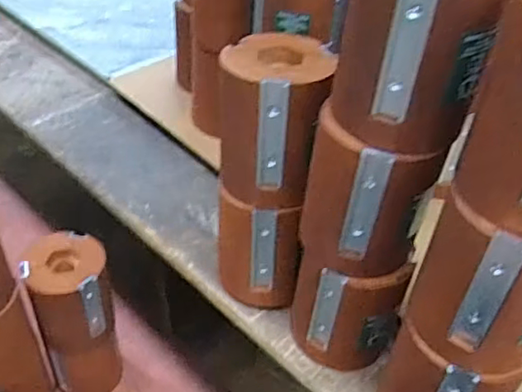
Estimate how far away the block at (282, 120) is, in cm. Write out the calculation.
Endpoints: (288, 34), (245, 203)
Actual span ≈ 12.4 cm
Apparent span = √((288 − 245)² + (203 − 34)²) = 174 px
Focal length ≈ 600 px
Depth = focal length × actual span / apparent span = 600 × 12.4 / 174 = 42.8 cm
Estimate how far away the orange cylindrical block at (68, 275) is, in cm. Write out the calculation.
Endpoints: (89, 235), (90, 338)
Actual span ≈ 10.4 cm
Apparent span = √((90 − 89)² + (338 − 235)²) = 103 px
Depth = focal length × actual span / apparent span = 600 × 10.4 / 103 = 60.6 cm
